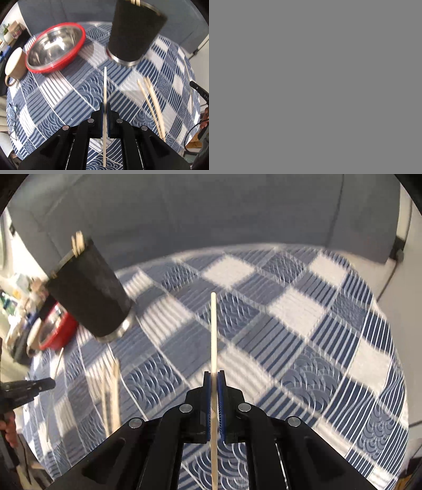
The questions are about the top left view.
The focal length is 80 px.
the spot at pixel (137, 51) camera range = 16.8 cm
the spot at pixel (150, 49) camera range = 26.5 cm
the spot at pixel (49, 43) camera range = 18.8 cm
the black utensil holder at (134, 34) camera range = 12.0 cm
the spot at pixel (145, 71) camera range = 22.4 cm
